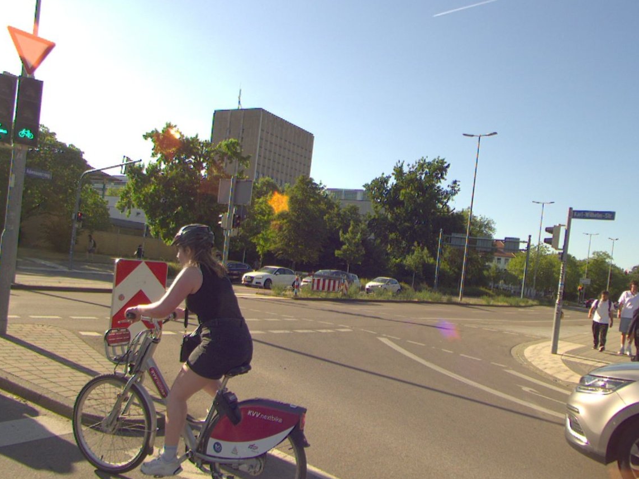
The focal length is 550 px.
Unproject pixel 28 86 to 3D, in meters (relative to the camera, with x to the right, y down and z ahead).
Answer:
(-3.55, -1.78, 7.00)

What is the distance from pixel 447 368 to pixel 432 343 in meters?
2.88

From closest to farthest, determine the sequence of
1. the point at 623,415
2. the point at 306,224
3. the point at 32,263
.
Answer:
the point at 623,415
the point at 32,263
the point at 306,224

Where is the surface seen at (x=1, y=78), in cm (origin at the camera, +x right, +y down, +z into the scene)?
(-387, -187, 702)

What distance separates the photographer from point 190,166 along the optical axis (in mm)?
50872

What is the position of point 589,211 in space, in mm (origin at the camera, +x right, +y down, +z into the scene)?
(6534, -648, 13189)

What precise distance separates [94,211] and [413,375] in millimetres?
34770

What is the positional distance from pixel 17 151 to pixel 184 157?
4106 centimetres

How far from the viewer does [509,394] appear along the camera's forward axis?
8544 millimetres

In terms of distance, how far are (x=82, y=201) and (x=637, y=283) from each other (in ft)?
103

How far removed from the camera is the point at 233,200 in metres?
22.2

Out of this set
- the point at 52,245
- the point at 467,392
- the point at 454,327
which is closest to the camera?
the point at 467,392

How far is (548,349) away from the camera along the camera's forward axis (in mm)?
14080

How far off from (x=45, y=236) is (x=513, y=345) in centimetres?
4443

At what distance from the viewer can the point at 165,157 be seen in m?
47.5

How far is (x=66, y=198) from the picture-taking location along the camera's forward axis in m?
34.1

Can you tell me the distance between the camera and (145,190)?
48.7 metres

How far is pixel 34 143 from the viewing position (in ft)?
23.2

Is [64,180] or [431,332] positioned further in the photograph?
[64,180]

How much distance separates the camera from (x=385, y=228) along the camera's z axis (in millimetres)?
79719

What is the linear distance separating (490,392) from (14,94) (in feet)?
25.3

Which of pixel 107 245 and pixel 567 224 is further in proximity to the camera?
pixel 107 245

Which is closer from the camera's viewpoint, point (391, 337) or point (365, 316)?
point (391, 337)
